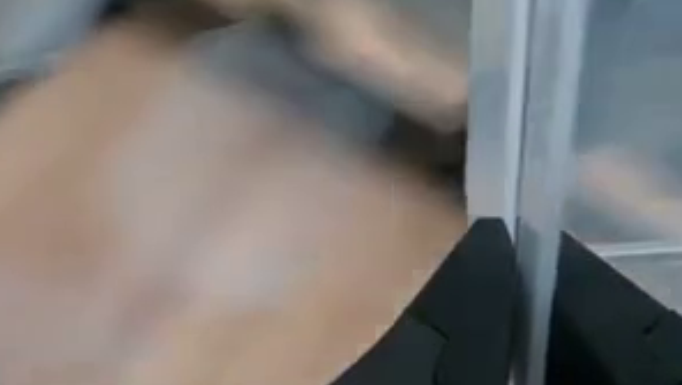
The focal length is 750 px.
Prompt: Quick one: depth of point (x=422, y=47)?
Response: Approximately 761 mm

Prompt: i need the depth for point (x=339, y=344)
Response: Approximately 554 mm

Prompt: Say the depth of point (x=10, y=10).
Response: Approximately 636 mm

